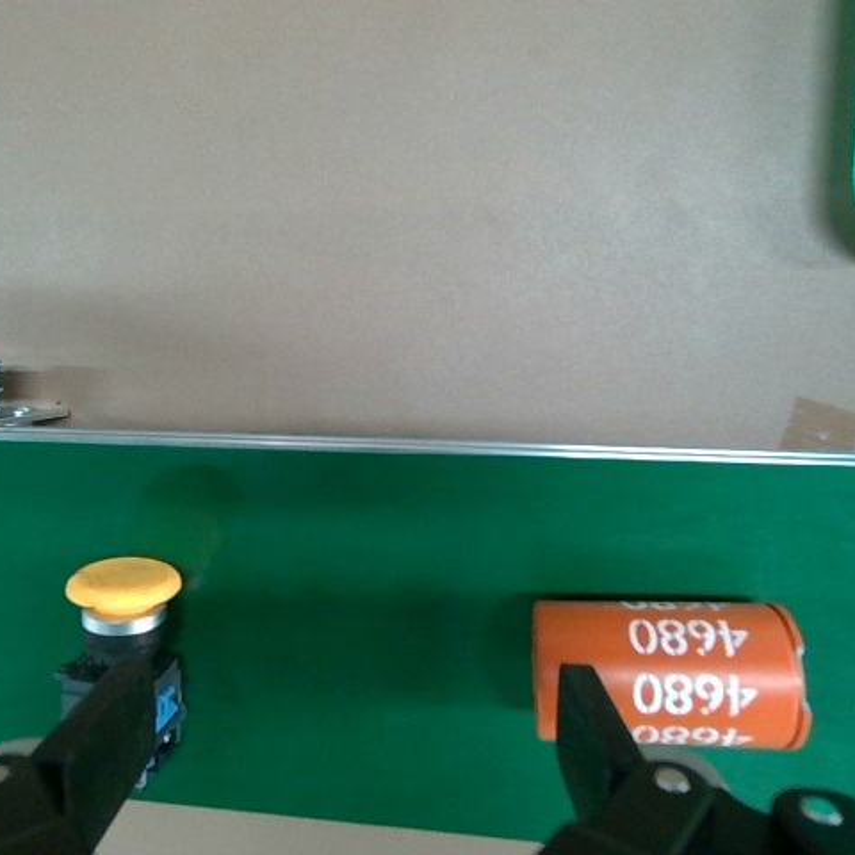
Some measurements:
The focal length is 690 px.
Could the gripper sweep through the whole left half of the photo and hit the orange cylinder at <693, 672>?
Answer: no
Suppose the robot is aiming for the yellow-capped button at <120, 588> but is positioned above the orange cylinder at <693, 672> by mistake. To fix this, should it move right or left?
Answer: left
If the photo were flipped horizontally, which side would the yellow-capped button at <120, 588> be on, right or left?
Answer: right
